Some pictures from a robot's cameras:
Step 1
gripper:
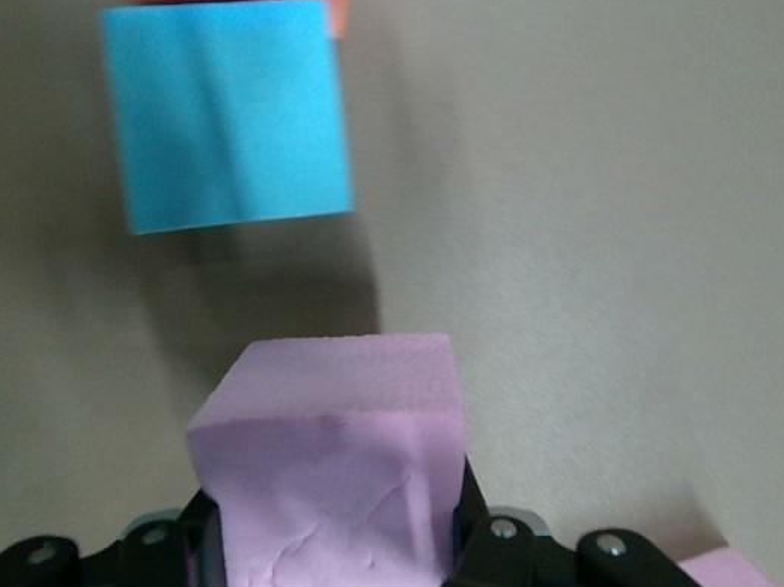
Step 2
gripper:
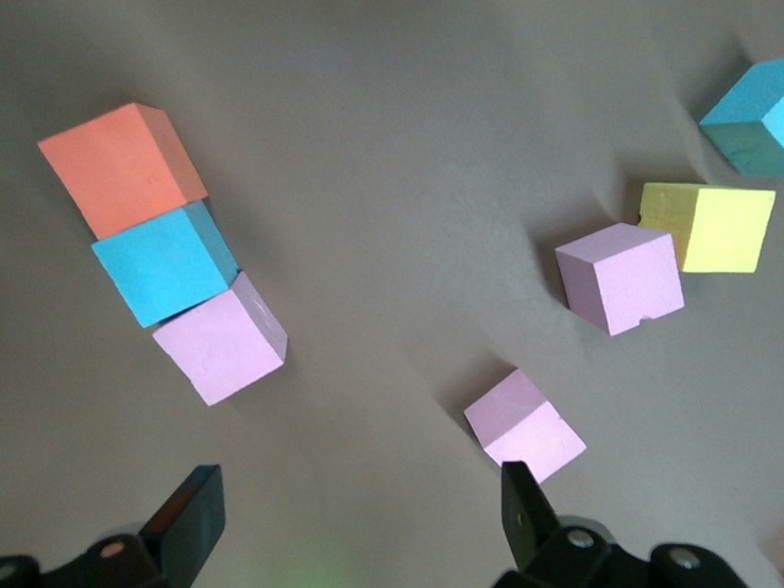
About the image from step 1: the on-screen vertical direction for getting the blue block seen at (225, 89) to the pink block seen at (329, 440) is down
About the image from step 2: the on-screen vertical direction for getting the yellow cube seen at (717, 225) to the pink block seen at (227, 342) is down
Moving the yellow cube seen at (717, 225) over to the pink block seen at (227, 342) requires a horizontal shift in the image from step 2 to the left.
